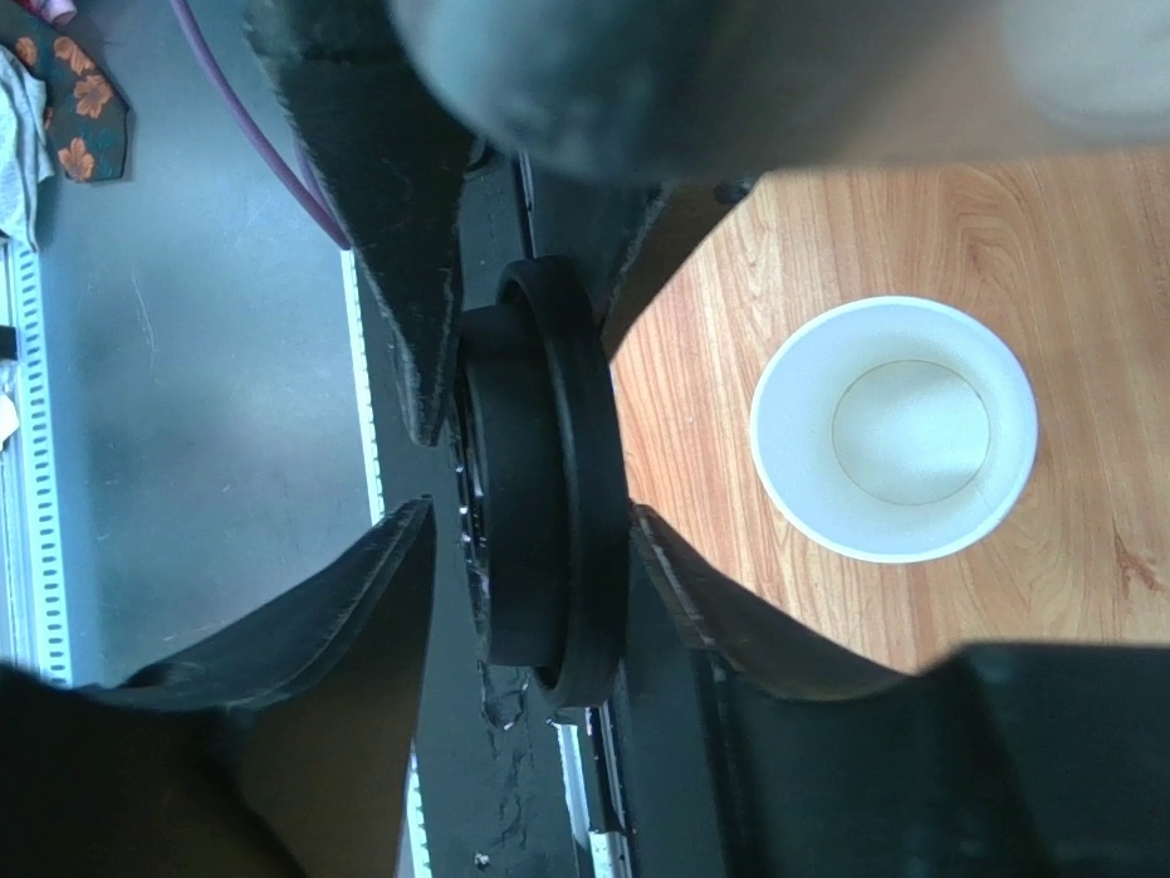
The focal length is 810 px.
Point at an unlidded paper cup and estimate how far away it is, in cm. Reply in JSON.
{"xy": [892, 408], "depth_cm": 35.1}
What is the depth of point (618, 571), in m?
0.129
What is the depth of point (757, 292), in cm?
38.3
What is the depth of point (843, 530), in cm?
28.8
